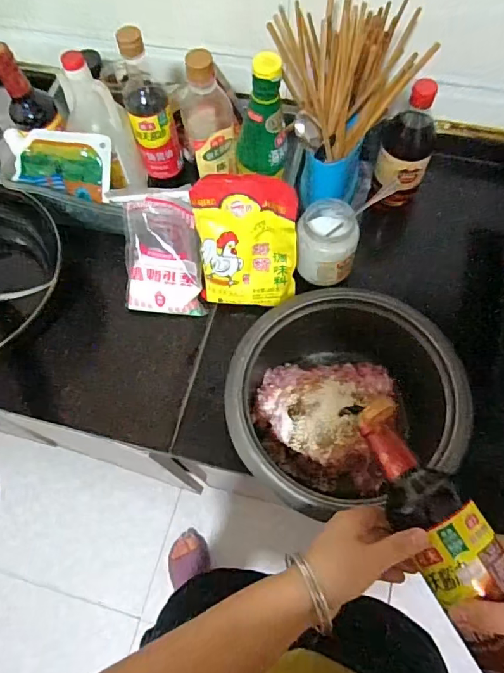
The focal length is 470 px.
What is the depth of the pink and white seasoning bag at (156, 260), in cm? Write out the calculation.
Endpoints: (147, 188), (171, 314)
Physical size: about 17.8 cm
Apparent size = sqrt((171 - 147)^2 + (314 - 188)^2) = 128 px
Depth = focal length * physical size / apparent size = 470 * 17.8 / 128 = 65.4 cm
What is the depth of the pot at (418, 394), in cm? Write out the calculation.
Endpoints: (223, 403), (473, 403)
Physical size: about 30.0 cm
Apparent size = 473 - 223 = 250 px
Depth = focal length * physical size / apparent size = 470 * 30.0 / 250 = 56.4 cm
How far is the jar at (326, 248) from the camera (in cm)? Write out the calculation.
Endpoints: (328, 199), (328, 286)
Physical size: about 11.9 cm
Apparent size = 286 - 199 = 87 px
Depth = focal length * physical size / apparent size = 470 * 11.9 / 87 = 64.3 cm
